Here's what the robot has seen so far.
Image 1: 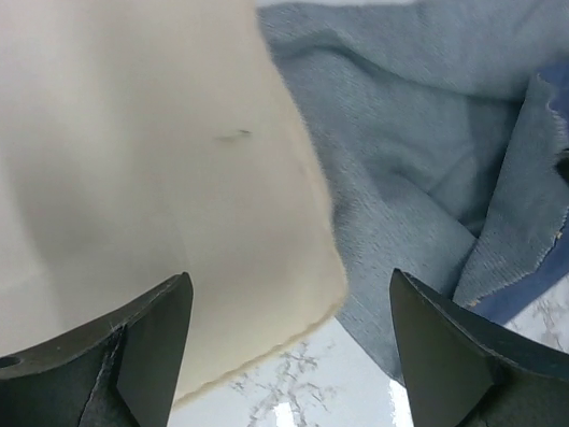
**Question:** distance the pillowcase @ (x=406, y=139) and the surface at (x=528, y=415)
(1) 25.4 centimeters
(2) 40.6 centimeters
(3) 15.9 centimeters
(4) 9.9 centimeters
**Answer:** 1

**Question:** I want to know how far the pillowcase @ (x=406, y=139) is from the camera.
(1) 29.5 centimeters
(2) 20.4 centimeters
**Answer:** 1

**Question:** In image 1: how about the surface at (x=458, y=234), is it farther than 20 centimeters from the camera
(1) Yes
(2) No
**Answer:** 1

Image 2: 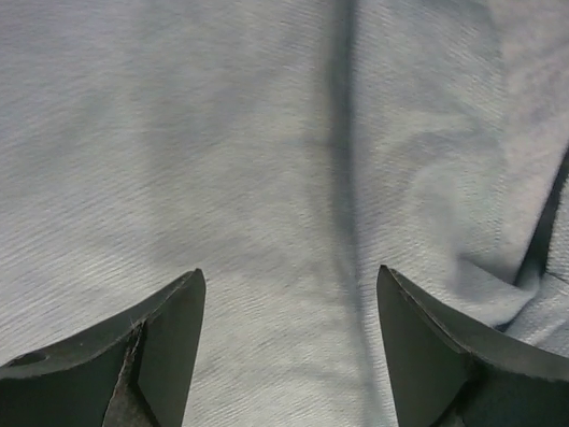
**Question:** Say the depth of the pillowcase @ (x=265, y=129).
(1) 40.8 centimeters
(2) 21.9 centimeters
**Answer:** 2

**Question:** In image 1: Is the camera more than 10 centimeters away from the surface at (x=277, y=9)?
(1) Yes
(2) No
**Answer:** 1

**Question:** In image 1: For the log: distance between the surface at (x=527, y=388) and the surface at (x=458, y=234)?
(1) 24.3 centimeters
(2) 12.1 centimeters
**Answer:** 1

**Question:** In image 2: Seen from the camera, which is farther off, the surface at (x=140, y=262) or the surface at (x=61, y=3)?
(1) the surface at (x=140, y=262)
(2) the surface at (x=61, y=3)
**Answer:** 1

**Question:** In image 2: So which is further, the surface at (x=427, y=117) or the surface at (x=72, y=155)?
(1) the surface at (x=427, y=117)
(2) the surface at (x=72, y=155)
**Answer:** 1

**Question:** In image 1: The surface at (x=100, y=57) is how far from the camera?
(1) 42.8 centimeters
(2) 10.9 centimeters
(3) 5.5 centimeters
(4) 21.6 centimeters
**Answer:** 4

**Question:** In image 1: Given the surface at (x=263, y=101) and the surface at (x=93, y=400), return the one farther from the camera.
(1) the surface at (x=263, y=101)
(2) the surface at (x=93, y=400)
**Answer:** 1

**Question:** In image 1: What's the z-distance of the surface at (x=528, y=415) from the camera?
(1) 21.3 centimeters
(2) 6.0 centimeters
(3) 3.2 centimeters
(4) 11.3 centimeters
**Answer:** 2

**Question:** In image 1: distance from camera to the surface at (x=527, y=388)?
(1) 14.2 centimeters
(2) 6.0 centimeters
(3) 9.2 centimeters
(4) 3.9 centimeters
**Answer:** 2

